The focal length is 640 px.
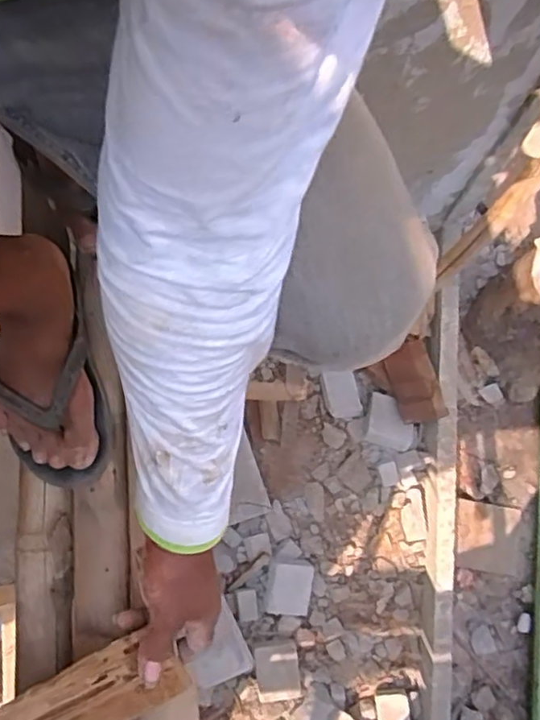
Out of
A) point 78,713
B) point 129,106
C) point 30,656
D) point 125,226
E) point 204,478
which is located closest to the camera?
point 129,106

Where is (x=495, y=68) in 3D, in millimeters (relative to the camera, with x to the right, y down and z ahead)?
(768, -1016, 2379)

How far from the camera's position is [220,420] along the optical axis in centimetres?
40.8

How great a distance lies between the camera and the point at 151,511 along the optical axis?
448 millimetres

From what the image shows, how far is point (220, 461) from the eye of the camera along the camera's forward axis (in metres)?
0.425

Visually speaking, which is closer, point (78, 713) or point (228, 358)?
point (228, 358)

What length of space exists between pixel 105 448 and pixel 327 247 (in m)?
0.347

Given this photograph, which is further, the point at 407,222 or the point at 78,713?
the point at 78,713

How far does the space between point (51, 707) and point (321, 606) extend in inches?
96.09

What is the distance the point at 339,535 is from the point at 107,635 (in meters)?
2.403

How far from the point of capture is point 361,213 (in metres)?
0.380

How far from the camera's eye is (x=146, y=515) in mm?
454

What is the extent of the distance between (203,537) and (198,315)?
193 mm

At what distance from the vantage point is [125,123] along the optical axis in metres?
0.275

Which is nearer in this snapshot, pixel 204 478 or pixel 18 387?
pixel 204 478

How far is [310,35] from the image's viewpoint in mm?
234

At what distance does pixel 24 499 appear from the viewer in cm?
61.7

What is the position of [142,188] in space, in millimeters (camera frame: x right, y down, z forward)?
(-59, -76, 285)

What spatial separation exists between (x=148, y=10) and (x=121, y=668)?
18.35 inches

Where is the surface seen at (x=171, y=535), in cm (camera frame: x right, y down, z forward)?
(-7.3, 12.7, 45.2)

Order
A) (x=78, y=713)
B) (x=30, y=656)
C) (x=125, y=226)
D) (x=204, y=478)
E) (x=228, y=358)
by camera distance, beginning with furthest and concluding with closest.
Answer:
1. (x=30, y=656)
2. (x=78, y=713)
3. (x=204, y=478)
4. (x=228, y=358)
5. (x=125, y=226)

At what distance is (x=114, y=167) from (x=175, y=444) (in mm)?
182

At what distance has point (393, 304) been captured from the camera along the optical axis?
0.390m
